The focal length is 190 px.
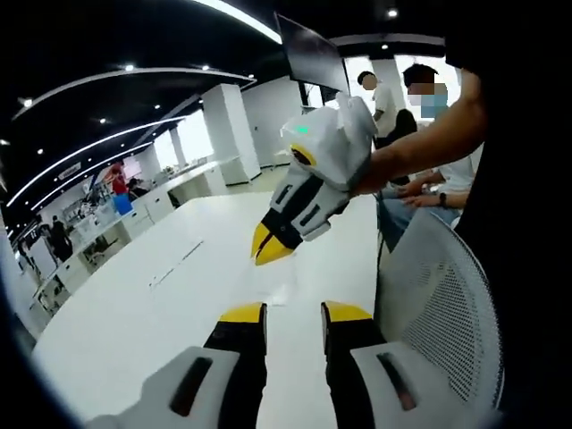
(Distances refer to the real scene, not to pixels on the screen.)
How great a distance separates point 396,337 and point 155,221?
258.8 centimetres

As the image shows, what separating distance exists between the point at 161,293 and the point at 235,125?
14.010 feet

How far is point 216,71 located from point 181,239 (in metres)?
3.880

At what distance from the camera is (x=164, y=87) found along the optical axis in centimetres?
266.3

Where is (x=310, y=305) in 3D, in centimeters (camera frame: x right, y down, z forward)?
(3.8, 17.2, 33.2)

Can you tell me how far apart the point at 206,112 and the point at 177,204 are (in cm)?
247.8

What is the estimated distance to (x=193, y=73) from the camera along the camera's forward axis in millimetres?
2731

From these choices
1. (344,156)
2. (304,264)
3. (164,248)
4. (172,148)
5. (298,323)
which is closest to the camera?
(344,156)

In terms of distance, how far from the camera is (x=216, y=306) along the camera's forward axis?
364 millimetres

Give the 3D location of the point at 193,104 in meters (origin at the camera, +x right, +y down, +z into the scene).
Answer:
(-2.800, -3.196, 4.242)

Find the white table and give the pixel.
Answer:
(134, 313)

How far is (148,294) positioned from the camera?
0.413 metres

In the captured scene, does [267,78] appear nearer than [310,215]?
No

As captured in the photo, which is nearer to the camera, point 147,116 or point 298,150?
point 298,150

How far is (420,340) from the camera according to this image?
0.167m

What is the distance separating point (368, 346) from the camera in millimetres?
62

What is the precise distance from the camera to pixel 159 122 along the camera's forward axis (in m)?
4.204

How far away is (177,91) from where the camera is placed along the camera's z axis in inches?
124.73

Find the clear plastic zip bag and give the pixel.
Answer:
(272,285)
